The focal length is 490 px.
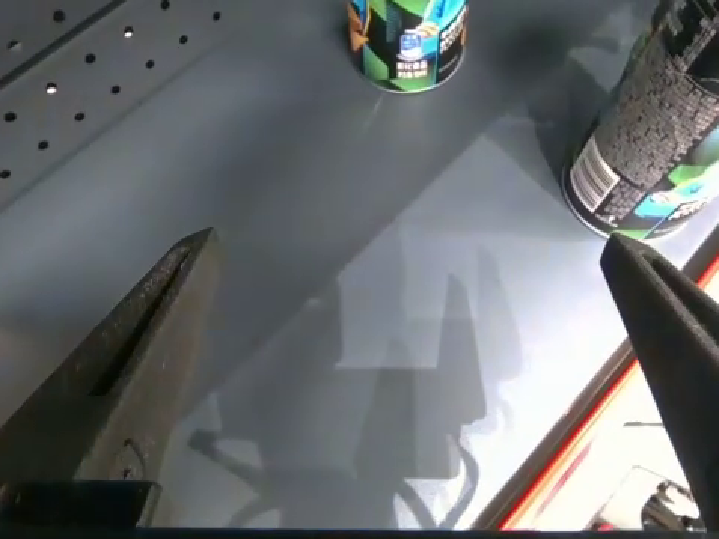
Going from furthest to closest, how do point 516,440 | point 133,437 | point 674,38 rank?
point 516,440 → point 674,38 → point 133,437

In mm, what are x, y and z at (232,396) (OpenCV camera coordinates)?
(-57, 58, 226)

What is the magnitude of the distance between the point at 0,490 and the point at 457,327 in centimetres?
19.1

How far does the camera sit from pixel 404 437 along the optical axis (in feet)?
0.707

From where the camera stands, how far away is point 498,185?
0.850 feet

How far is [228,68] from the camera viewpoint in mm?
298

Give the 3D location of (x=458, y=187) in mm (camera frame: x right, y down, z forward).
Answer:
(52, -43, 260)

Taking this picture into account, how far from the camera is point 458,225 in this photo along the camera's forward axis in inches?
9.92

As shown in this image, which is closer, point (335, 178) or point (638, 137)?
point (638, 137)

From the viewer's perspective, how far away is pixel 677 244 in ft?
0.794

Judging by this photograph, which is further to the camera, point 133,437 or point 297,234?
point 297,234

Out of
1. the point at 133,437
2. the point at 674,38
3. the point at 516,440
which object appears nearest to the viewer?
the point at 133,437

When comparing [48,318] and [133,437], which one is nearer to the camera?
[133,437]

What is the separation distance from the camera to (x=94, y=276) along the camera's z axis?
25.3 centimetres

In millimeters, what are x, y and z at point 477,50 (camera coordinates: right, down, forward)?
(69, -129, 292)

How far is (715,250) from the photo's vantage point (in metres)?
0.241

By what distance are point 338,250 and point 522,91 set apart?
0.461 ft

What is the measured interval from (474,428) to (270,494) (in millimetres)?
91

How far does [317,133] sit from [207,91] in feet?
0.239

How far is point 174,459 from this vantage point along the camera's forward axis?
8.56 inches

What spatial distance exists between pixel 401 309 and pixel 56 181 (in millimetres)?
203

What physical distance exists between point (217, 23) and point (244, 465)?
0.249 metres

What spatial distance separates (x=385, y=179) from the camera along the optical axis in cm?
26.4
